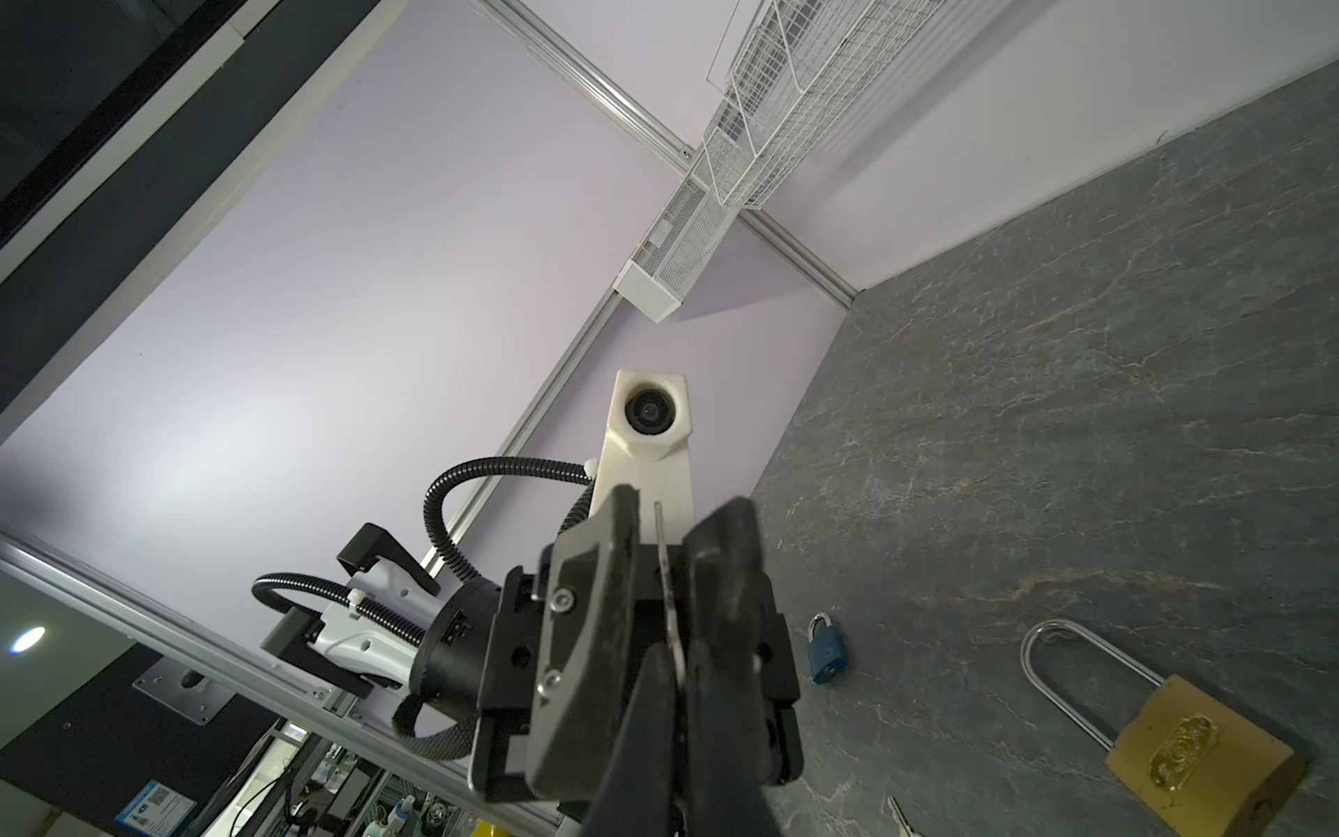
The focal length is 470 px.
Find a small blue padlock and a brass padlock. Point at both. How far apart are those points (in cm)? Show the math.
Small blue padlock: at (825, 640), depth ≈ 45.5 cm
Brass padlock: at (1206, 768), depth ≈ 21.0 cm
Difference across the image ≈ 11.2 cm
Depth difference = 45.5 - 21.0 = 24.5 cm
Straight-line distance = sqrt(difference across the image^2 + depth difference^2) = sqrt(11.2^2 + 24.5^2) = 26.9 cm
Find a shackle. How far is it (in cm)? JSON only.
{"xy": [1048, 626], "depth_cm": 30.2}
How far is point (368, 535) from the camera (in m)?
0.341
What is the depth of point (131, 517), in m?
0.644
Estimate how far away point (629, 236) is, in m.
0.869
